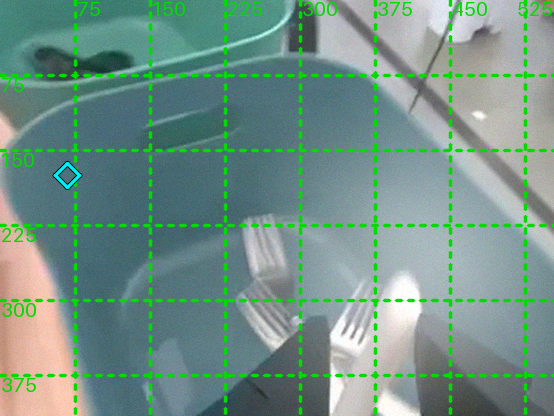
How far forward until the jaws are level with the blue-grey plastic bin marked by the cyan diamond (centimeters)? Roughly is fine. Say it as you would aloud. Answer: fourteen centimetres
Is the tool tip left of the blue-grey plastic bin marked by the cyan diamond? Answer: no
